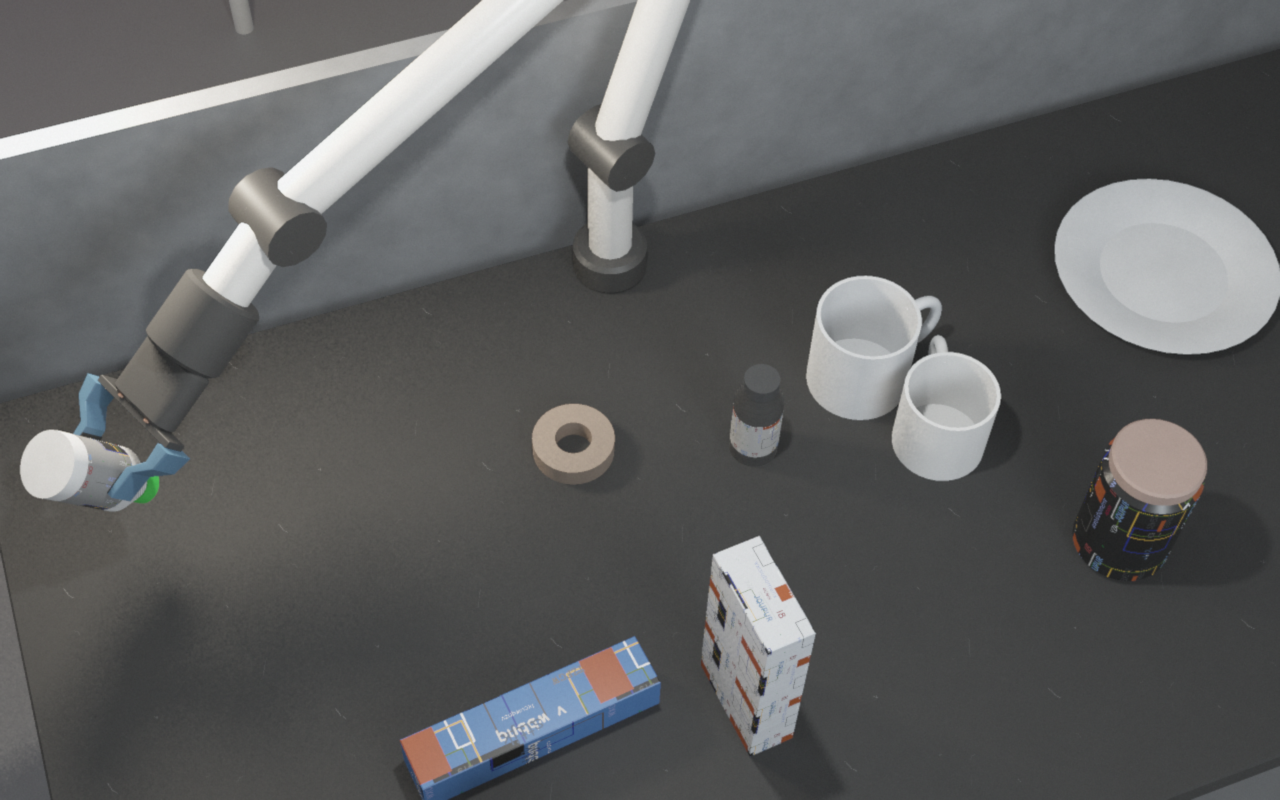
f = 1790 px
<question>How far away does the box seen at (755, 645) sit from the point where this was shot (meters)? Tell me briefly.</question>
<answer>About 1.27 m from the camera.</answer>
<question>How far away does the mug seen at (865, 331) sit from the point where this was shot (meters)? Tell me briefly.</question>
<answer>About 1.62 m from the camera.</answer>
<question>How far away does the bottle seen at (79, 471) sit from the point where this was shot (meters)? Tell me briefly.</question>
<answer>About 1.33 m from the camera.</answer>
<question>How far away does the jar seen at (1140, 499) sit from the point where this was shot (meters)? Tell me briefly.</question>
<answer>About 1.40 m from the camera.</answer>
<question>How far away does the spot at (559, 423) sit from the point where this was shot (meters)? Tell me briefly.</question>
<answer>About 1.55 m from the camera.</answer>
